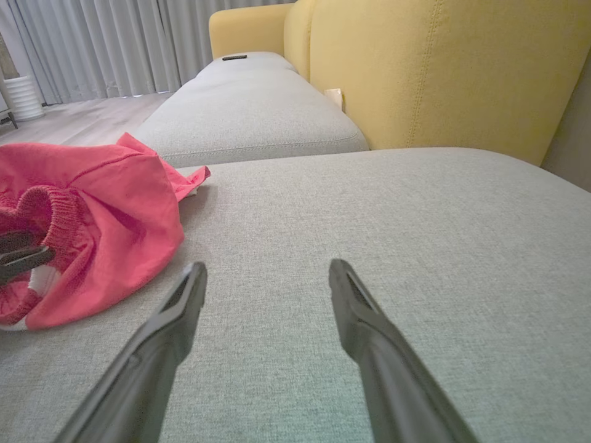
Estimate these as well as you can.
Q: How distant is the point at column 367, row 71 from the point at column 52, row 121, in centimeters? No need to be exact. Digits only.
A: 304
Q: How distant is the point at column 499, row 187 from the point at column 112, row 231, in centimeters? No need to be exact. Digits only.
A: 37
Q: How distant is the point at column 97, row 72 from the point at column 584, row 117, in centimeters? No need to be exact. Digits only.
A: 413
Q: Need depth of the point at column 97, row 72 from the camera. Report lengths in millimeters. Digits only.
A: 3289
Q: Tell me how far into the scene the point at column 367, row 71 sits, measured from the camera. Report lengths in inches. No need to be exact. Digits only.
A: 29
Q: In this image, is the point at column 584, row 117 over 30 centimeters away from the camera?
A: Yes
